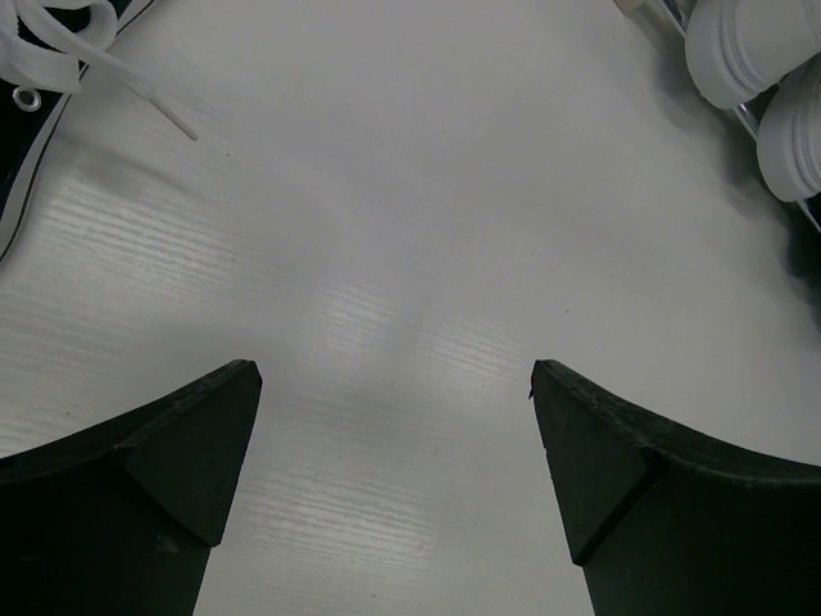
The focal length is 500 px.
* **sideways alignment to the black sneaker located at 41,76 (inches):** left: 4
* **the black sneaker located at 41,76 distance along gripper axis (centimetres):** 6
